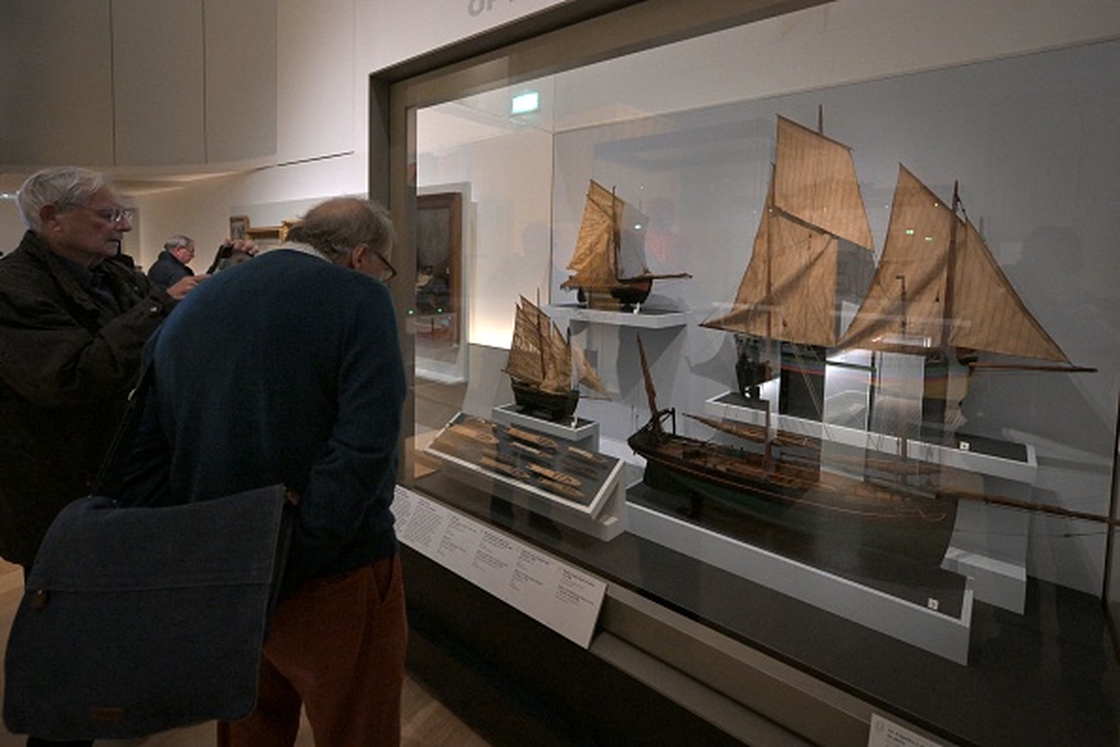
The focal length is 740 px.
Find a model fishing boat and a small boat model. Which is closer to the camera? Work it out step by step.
Model fishing boat: at (817, 487), depth ≈ 167.1 cm
Small boat model: at (609, 255), depth ≈ 204.5 cm
Comparison: 167.1 < 204.5
Closer: model fishing boat
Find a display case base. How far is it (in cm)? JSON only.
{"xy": [813, 585], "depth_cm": 160.7}
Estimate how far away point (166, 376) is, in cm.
130.7
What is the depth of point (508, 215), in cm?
228.7
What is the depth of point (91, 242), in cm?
174.3
